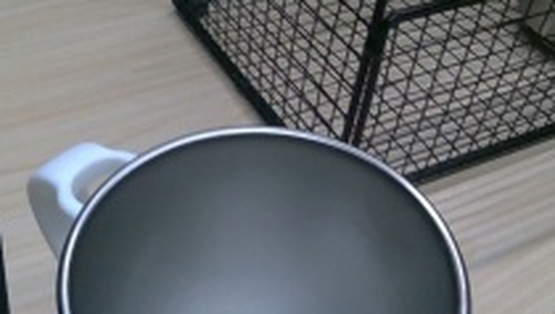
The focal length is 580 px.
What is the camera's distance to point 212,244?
172 mm

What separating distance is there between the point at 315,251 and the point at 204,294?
0.132 feet

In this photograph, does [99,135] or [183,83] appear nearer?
[99,135]

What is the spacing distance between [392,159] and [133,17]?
200 millimetres

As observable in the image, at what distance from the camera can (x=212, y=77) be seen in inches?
13.40

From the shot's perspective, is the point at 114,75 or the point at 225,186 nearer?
the point at 225,186

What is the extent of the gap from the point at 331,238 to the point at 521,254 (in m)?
0.135

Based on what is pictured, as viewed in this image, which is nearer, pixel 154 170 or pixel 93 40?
pixel 154 170

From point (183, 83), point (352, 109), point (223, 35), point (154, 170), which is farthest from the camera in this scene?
point (223, 35)

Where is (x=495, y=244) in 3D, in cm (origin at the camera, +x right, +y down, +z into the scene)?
(9.8, 4.0, 26.4)

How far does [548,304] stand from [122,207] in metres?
0.192

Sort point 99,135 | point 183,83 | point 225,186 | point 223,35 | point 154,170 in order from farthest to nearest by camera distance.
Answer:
point 223,35 > point 183,83 > point 99,135 > point 225,186 > point 154,170

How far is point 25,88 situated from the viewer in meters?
0.321

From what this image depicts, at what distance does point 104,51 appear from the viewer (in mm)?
352

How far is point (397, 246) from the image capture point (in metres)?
0.149

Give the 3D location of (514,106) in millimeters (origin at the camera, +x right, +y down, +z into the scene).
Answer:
(132, -27, 336)

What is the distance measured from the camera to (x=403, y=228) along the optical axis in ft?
0.481

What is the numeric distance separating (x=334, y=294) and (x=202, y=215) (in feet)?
0.158

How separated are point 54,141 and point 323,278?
0.589 feet

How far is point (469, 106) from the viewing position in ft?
1.084

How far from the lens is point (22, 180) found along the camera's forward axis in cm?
27.0

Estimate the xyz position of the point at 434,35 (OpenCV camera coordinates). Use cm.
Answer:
(10.1, -7.8, 38.8)

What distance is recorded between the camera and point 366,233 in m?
0.157
